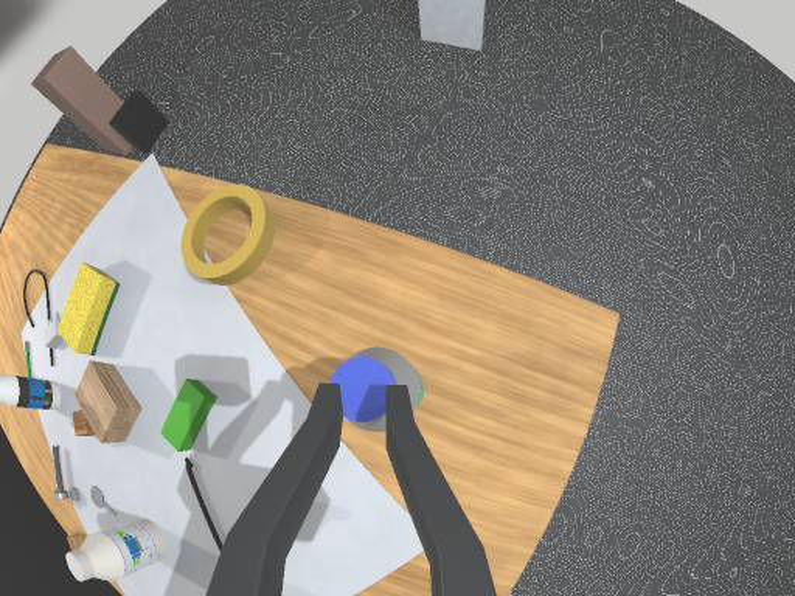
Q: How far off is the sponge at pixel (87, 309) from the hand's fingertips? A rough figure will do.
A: Close to 15 in.
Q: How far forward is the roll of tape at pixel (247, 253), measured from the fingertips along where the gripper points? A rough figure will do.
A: 7 in ahead.
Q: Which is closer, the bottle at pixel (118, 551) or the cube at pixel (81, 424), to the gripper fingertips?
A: Closer one's the bottle.
